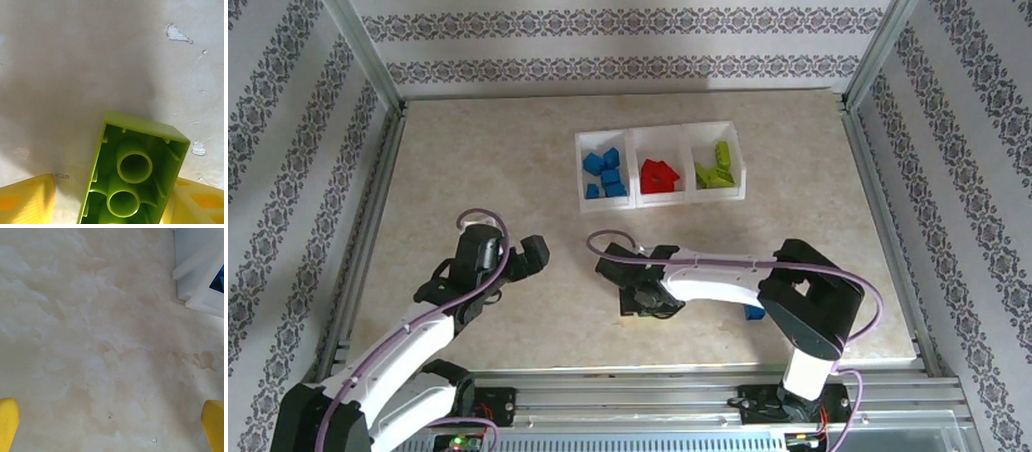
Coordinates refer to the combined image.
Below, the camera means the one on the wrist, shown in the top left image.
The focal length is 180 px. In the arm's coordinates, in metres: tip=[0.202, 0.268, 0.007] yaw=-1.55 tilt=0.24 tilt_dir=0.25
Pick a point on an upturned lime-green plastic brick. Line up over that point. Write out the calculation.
Upturned lime-green plastic brick: at (135, 170)
Where the gripper would land: (106, 183)
Gap right in the image ≈ 0.012 m
Gap up in the image ≈ 0.015 m
Image right, in the arm's axes = (cos(yaw), sin(yaw)) = (cos(-1.55), sin(-1.55)) = (0.021, -1.000)
Image up, in the arm's axes = (-sin(yaw), cos(yaw)) = (1.000, 0.021)
Move = gap right * image right + gap up * image up = 0.012 * (0.021, -1.000) + 0.015 * (1.000, 0.021) = (0.015, -0.012) m
Goal = tip + move = (0.202, 0.268) + (0.015, -0.012) = (0.217, 0.256) m
Length of the move = sqrt(0.015^2 + (-0.012)^2) = 0.019 m
Already lined up (within 0.02 m)? 0.019 < 0.02, so yes
